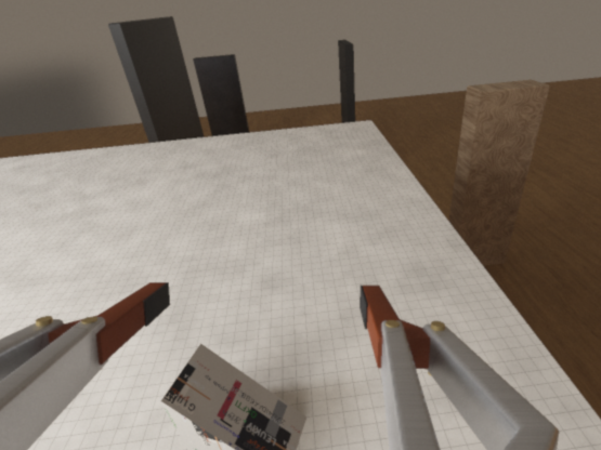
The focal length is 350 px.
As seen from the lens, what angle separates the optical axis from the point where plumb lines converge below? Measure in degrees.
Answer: 58°
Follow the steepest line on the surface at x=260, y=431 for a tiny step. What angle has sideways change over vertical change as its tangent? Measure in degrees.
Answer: 49°
